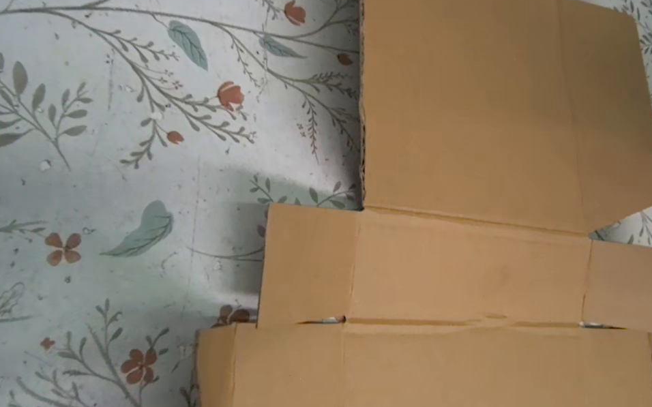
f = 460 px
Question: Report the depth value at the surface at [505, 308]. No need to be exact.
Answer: It's 24 centimetres away.

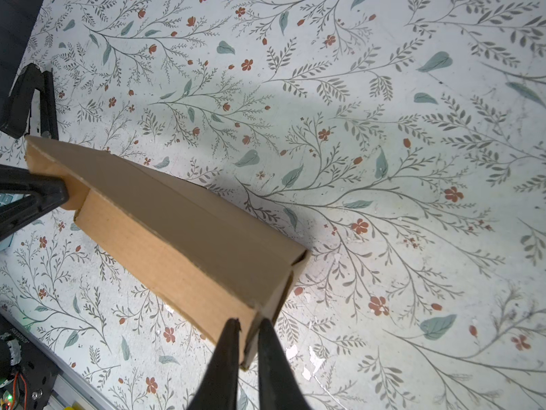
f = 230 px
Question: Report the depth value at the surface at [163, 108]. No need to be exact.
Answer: It's 33 centimetres away.

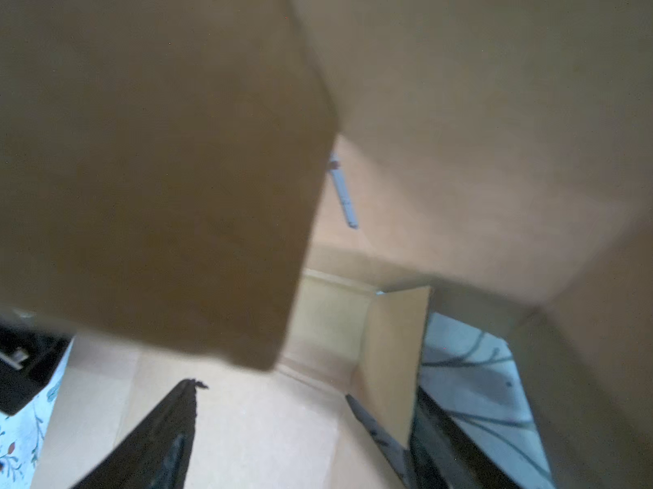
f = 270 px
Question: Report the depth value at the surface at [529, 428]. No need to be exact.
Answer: It's 11 centimetres away.

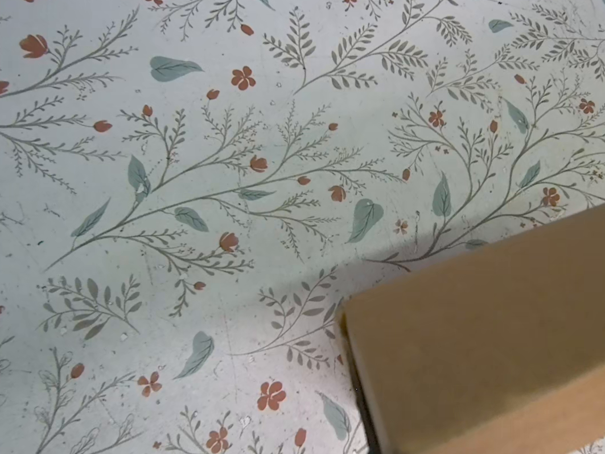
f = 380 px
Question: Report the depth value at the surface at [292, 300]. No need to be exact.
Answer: It's 25 centimetres away.

